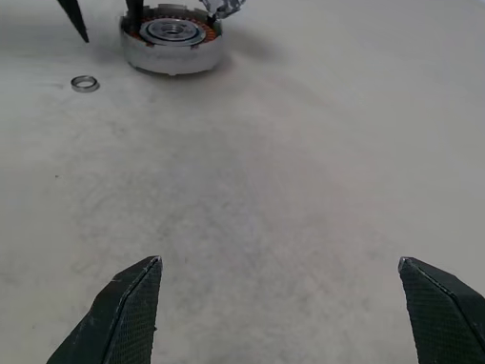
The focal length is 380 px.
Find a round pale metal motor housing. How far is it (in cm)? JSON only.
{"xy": [176, 42], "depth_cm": 29.1}
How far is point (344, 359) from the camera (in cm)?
15.5
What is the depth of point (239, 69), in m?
0.331
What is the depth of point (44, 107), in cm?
25.0
